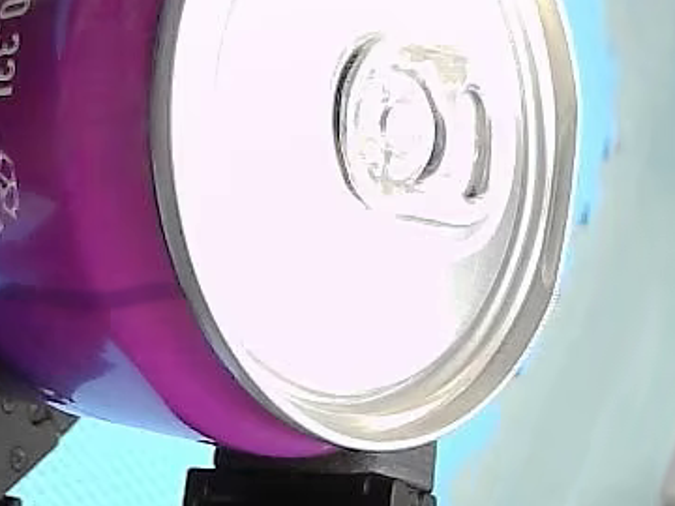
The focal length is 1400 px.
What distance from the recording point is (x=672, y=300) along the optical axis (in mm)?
1325

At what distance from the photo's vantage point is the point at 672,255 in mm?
1308

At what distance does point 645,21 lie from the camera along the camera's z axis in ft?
3.897

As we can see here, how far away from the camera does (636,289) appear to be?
1.248 metres

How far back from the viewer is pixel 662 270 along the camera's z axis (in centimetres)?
129.3

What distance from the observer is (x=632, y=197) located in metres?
1.219

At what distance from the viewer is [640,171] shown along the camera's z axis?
4.002 feet

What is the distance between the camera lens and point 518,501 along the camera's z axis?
1.111m
